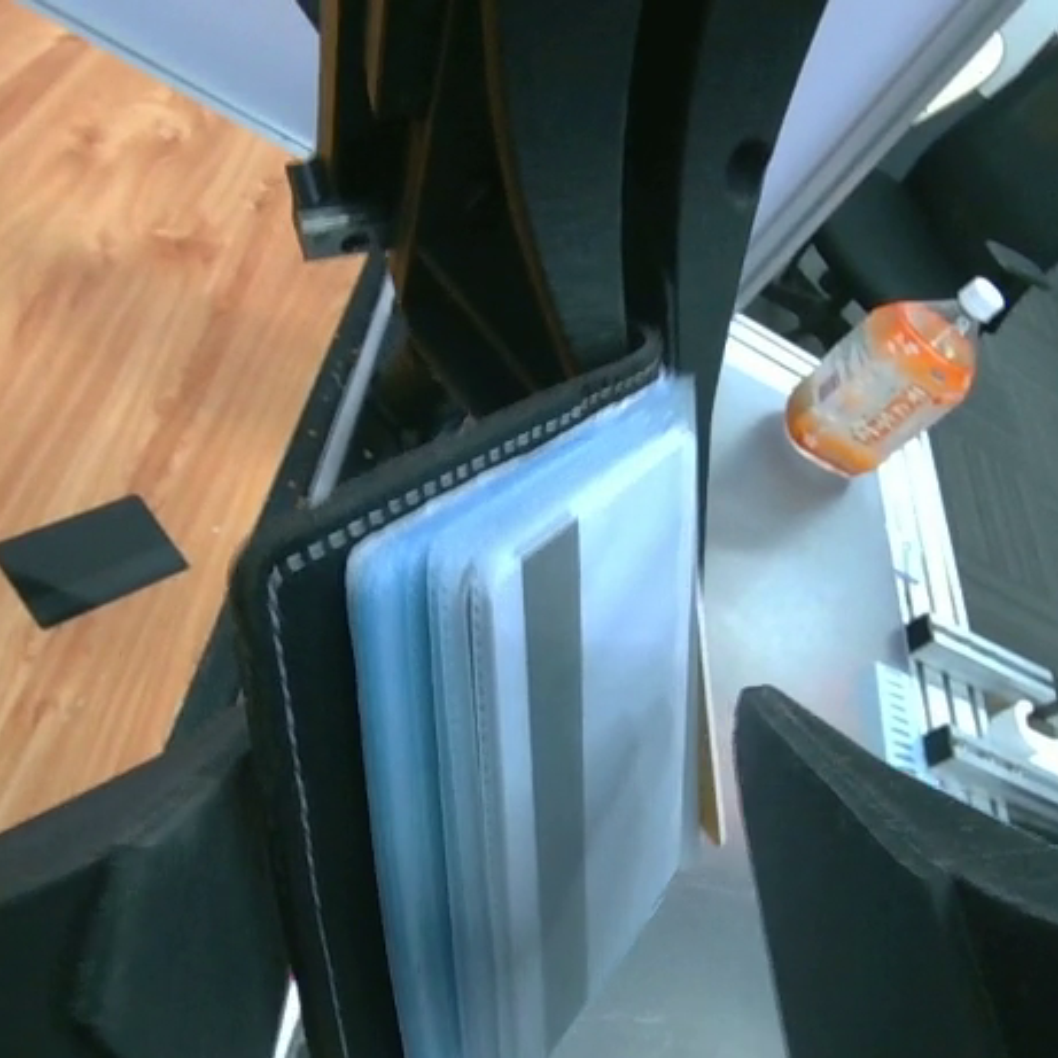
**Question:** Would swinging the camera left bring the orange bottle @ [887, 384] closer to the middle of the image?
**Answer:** No

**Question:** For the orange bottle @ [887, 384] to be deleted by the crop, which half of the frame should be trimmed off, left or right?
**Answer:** Right

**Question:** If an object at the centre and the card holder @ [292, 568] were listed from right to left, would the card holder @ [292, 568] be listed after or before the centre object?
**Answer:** After

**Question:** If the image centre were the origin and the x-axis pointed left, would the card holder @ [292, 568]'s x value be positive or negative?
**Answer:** Positive

